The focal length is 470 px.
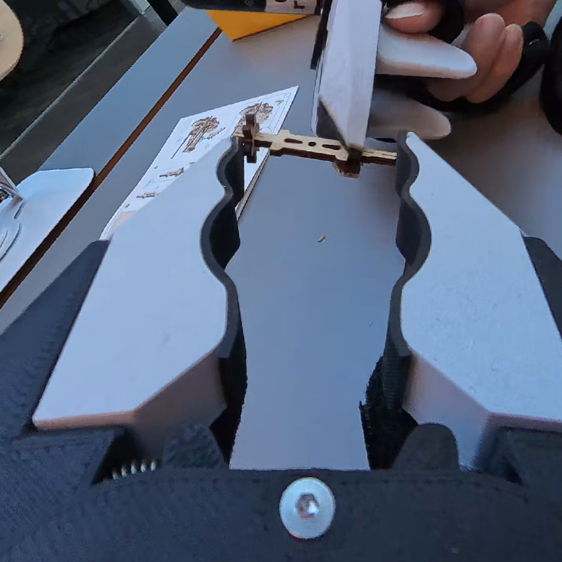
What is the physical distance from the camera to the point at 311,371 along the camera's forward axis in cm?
22.1

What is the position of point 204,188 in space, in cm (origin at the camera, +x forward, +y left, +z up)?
(10.8, 1.7, 2.2)

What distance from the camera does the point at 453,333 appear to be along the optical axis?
75 mm

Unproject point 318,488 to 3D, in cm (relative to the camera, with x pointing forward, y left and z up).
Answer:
(5.8, -0.5, -2.2)

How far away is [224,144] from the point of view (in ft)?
0.41

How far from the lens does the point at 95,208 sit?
0.43m

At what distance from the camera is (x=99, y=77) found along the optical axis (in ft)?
12.15

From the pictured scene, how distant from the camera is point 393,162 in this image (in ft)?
0.46

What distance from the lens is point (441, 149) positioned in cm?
24.5

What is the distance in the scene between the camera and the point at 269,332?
0.25 meters

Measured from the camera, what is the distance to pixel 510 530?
5.3 centimetres
